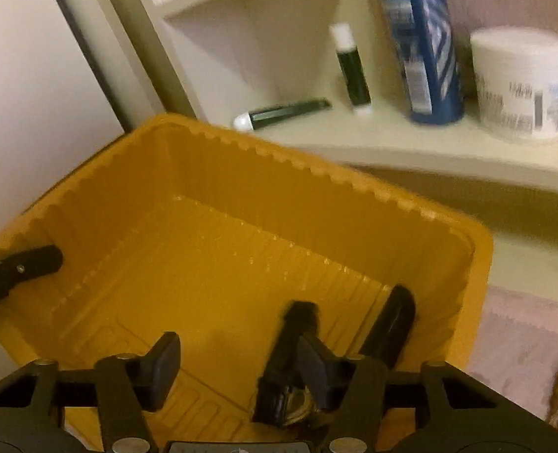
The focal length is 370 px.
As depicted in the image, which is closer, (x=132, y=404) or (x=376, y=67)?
(x=132, y=404)

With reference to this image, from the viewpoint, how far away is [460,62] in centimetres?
21.5

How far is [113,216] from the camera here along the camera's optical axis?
0.876 ft

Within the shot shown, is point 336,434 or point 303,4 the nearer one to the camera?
point 336,434

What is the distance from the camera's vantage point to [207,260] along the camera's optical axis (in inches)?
10.65

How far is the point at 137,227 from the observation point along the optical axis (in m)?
0.288

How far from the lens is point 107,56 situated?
389 mm

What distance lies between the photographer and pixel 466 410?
0.063 m

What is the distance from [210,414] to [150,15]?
28.8cm

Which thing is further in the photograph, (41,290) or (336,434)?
(41,290)

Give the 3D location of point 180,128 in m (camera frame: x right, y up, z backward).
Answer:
(-0.077, 0.079, -0.280)

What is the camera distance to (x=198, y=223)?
29.5cm

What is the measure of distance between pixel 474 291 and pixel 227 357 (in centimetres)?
15.1

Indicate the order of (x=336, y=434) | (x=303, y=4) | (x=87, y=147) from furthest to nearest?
(x=87, y=147)
(x=303, y=4)
(x=336, y=434)

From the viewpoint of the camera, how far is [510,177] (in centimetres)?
17.5

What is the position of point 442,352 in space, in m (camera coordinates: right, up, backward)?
(0.079, -0.058, -0.155)

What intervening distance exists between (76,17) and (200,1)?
0.898 feet

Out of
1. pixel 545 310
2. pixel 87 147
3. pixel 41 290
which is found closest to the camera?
pixel 545 310

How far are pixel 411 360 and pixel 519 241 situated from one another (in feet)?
0.499

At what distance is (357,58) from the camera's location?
245 mm

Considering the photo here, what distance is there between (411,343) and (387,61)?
0.210 m

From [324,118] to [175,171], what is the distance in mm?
131

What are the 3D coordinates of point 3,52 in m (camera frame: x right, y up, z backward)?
(-0.314, 0.214, -0.306)
